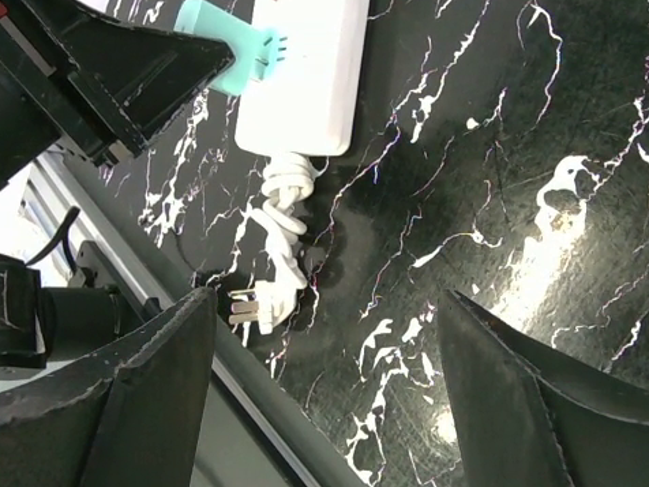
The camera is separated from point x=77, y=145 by 24.5 cm.
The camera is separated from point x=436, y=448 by 26.7 cm.
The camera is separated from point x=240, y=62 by 31.4 cm.
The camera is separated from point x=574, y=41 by 23.8 cm.
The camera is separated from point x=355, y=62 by 30.9 cm.
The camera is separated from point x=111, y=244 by 50.8 cm.
